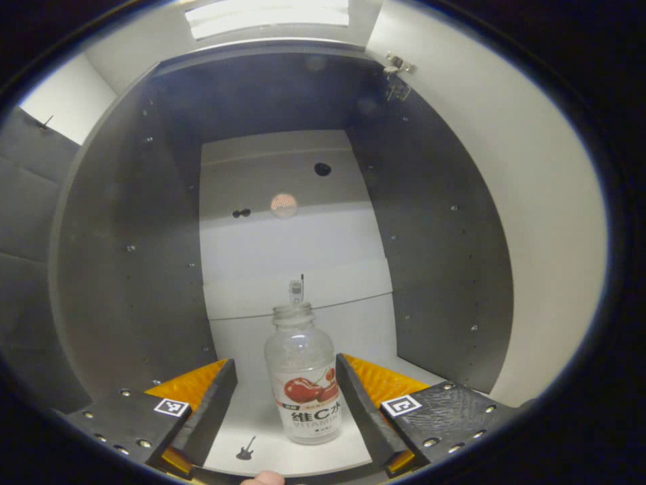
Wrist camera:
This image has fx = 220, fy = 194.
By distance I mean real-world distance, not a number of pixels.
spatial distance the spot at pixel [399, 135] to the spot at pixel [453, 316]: 34.2 cm
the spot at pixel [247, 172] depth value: 45.8 cm
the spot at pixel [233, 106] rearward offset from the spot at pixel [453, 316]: 6.6 cm
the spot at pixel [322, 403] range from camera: 16.3 cm
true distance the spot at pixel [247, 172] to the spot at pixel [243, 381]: 55.2 cm
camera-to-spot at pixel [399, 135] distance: 32.0 cm
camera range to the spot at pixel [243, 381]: 36.3 cm
